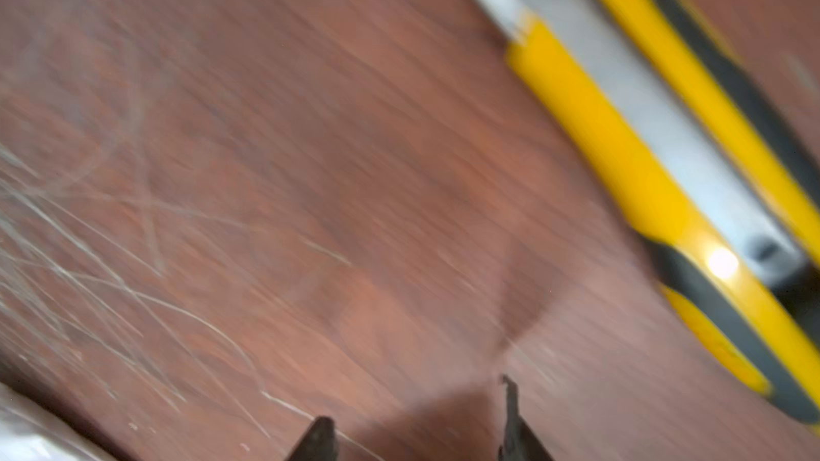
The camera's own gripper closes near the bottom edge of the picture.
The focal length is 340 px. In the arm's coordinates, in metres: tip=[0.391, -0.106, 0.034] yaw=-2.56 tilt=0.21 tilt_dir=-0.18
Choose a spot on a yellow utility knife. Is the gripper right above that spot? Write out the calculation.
Yellow utility knife: pixel (690, 179)
Going straight down, the gripper lands at: (439, 369)
Offset right in the picture: about 0.055 m
Offset up in the picture: about 0.067 m
Picture right, in the arm's axes = (cos(yaw), sin(yaw)) = (cos(-2.56), sin(-2.56)) = (-0.836, -0.549)
Picture up, in the arm's axes = (-sin(yaw), cos(yaw)) = (0.549, -0.836)
Move = offset right * picture right + offset up * picture up = 0.055 * (-0.836, -0.549) + 0.067 * (0.549, -0.836) = (-0.009, -0.086) m
Goal = tip + move = (0.391, -0.106) + (-0.009, -0.086) = (0.382, -0.192) m
Length of the move = sqrt((-0.009)^2 + (-0.086)^2) = 0.086 m
Lined up (within 0.02 m)? 0.086 >= 0.02, so no
